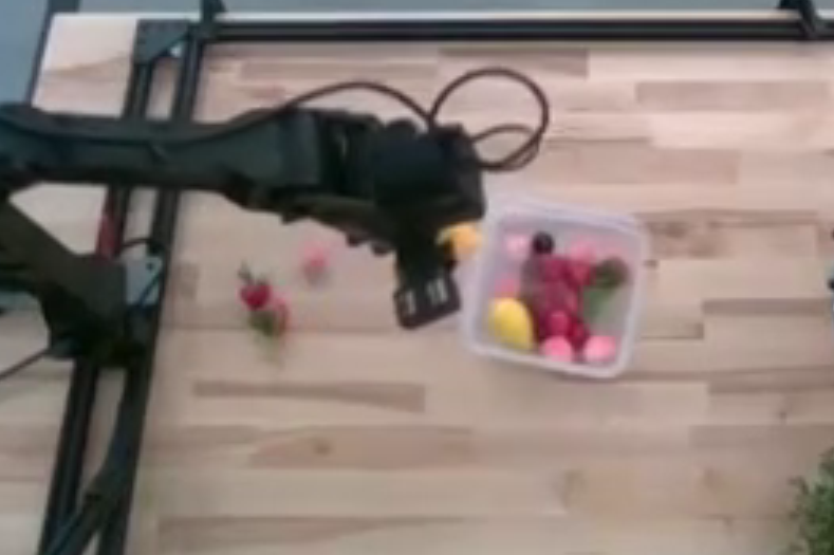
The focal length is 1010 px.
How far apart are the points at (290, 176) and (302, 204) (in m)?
0.03
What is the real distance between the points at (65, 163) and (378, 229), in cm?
24.3
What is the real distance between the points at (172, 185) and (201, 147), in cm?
3.4
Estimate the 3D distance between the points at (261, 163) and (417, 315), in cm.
20.8
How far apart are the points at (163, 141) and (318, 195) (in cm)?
11.4
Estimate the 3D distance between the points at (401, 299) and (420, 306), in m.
0.02
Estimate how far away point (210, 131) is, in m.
0.72
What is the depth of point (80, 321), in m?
0.90
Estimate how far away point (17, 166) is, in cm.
66.0
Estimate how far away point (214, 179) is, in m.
0.71
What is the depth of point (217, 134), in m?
0.72
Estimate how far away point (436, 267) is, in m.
0.85
